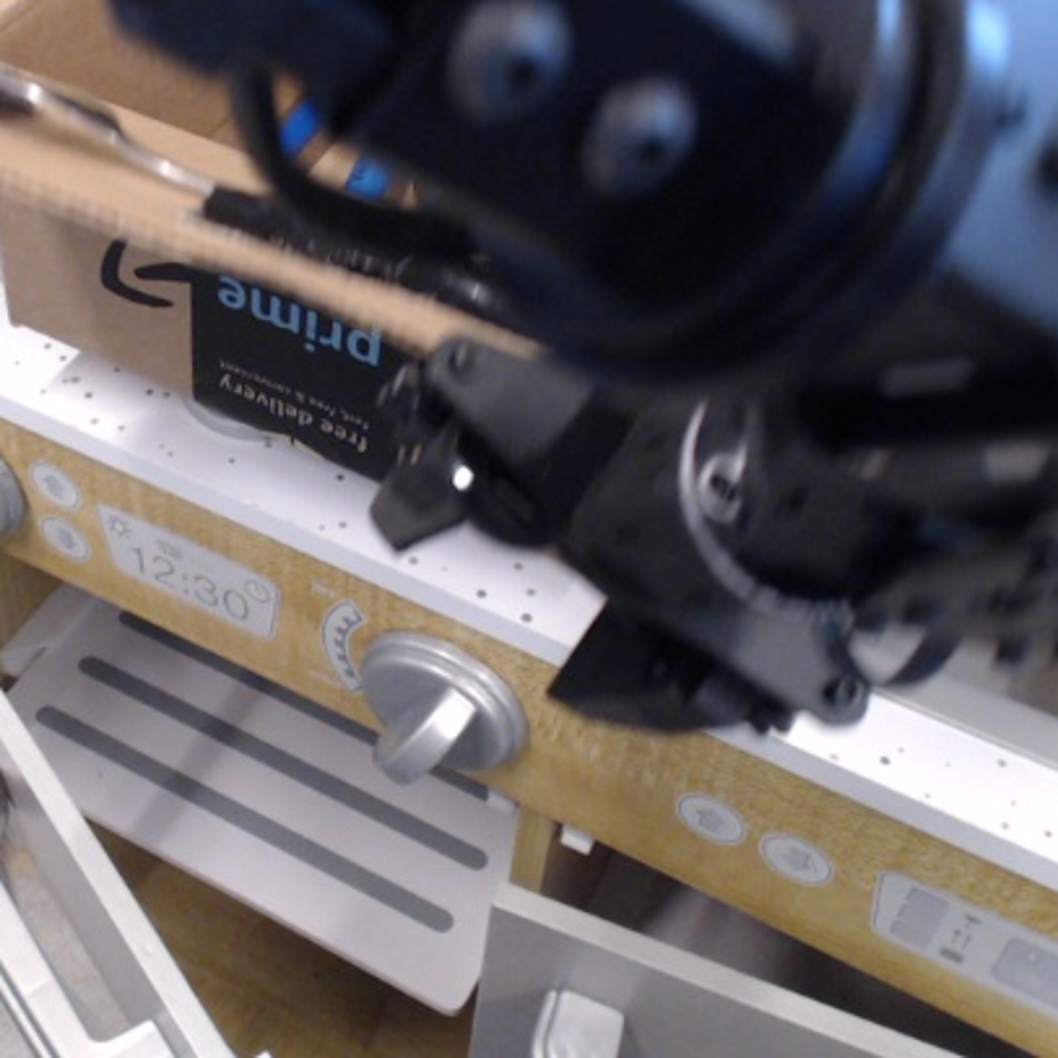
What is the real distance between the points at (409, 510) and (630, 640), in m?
0.061
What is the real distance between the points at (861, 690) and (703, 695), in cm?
2.8
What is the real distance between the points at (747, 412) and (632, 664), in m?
0.093
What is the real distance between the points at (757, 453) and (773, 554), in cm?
1.6
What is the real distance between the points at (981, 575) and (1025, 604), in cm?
1.9
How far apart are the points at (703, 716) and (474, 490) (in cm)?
6.0
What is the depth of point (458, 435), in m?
0.282
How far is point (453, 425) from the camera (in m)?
0.284
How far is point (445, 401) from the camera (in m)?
0.273
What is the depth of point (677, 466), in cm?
23.5
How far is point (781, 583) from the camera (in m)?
0.233
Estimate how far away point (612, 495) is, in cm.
26.4
